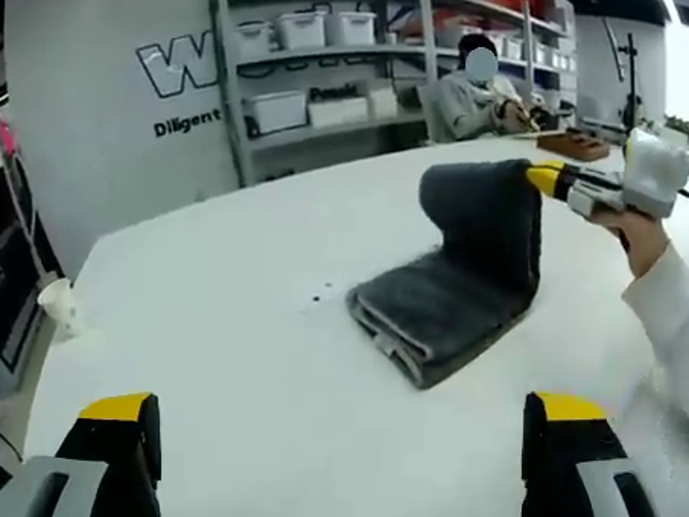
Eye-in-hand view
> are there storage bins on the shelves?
yes, there are
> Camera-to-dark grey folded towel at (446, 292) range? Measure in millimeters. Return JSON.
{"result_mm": 392}
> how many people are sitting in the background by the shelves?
there's one person sitting back there.
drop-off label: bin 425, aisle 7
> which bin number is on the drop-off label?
bin 425
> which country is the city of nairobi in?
nairobi is in kenya.
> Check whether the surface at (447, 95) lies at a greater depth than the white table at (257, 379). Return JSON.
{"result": true}
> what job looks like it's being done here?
folding a towel
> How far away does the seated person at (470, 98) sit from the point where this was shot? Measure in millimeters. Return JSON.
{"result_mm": 1470}
